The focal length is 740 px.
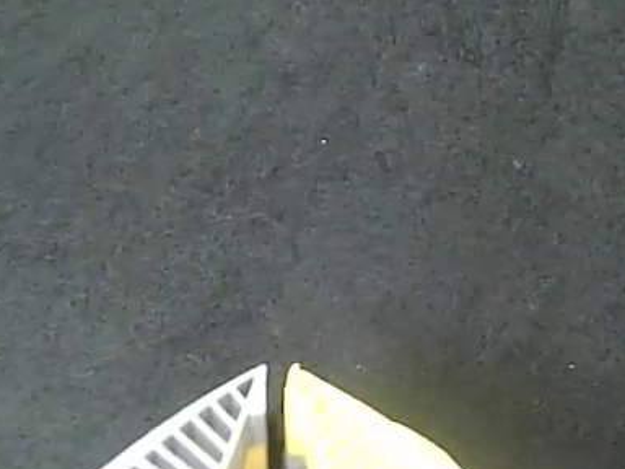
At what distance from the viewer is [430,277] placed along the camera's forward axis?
16.9 cm

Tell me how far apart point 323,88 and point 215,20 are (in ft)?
0.105

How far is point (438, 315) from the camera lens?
16.7cm

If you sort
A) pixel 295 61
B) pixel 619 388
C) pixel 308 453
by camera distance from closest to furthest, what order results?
pixel 308 453
pixel 619 388
pixel 295 61

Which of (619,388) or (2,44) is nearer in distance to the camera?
(619,388)

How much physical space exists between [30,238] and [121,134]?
33 mm

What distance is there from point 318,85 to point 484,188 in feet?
0.153

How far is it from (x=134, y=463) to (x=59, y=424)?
0.248 ft

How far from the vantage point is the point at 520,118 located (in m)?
0.176

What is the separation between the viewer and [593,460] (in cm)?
15.9

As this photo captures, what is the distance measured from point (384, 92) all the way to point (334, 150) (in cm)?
1.9

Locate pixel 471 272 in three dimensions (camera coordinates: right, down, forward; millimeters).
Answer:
(36, 9, 169)

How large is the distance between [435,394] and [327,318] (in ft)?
0.097

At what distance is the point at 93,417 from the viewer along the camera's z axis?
0.167 meters

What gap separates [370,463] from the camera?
0.104 metres

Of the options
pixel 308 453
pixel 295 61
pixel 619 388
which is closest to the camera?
pixel 308 453

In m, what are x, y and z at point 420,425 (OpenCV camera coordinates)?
(0.024, 0.043, 0.163)

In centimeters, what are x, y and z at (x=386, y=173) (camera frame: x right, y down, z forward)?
(1.7, -1.4, 17.5)

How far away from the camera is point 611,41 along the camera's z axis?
179mm

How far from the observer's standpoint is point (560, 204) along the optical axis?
17.1 centimetres

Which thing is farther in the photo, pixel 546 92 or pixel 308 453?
pixel 546 92

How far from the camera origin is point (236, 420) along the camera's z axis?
0.114 metres

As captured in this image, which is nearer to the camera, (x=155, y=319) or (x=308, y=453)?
(x=308, y=453)
